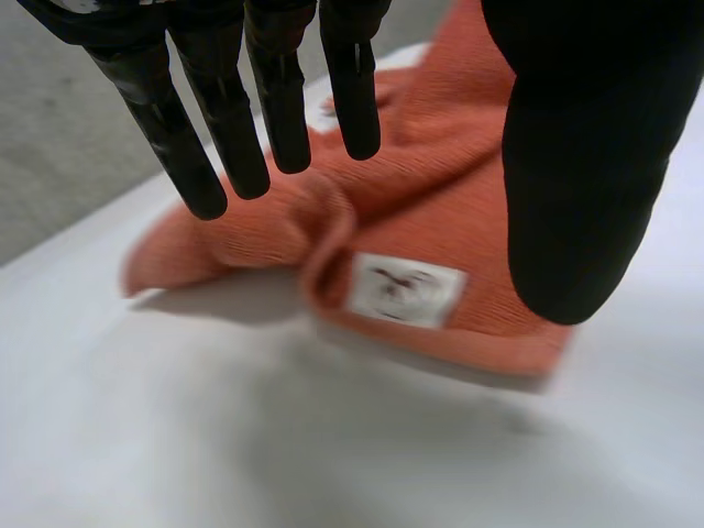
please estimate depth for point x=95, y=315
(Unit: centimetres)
31.8 cm

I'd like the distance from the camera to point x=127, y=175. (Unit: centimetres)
67.3 cm

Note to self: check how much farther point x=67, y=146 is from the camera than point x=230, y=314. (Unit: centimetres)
35.6 cm

